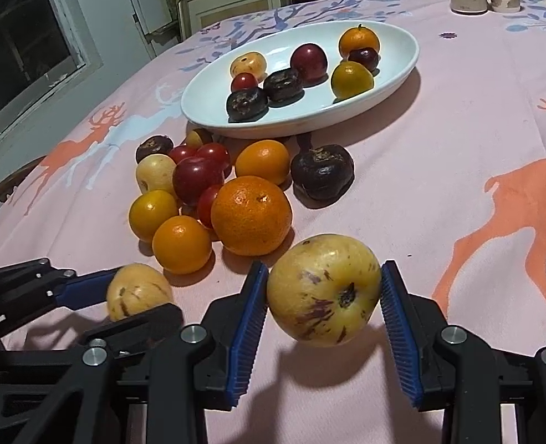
Compare the depth of the point at x=367, y=234 and the point at x=204, y=8; which is closer to the camera? Reply in plain English. Answer: In this photo, of the point at x=367, y=234 and the point at x=204, y=8, the one closer to the camera is the point at x=367, y=234.
Tell me how far into the scene the point at x=231, y=8 sits, measured from the camera. Reply in plain English. Answer: The point at x=231, y=8 is at a depth of 1.385 m.
For the point at x=202, y=209 and the point at x=501, y=372, which is farther from the camera? Reply in plain English. Answer: Of the point at x=202, y=209 and the point at x=501, y=372, the more distant from the viewpoint is the point at x=202, y=209.
Tell me the distance from the viewpoint to the point at x=299, y=19. Reply in plain English. Answer: Along the camera's viewing axis, the point at x=299, y=19 is 0.584 m out.
